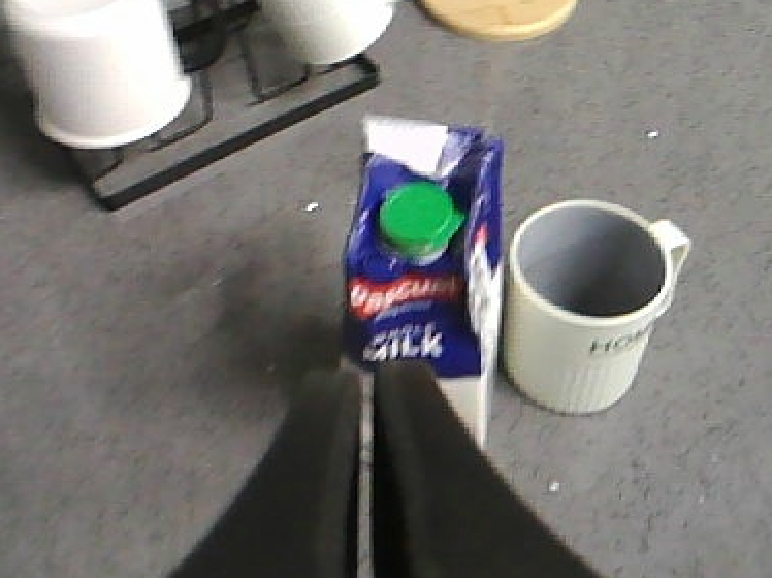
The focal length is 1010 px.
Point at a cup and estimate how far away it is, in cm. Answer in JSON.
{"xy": [591, 269], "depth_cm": 58.4}
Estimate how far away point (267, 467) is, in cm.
8.9
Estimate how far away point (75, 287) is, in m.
0.64
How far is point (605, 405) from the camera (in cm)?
57.7
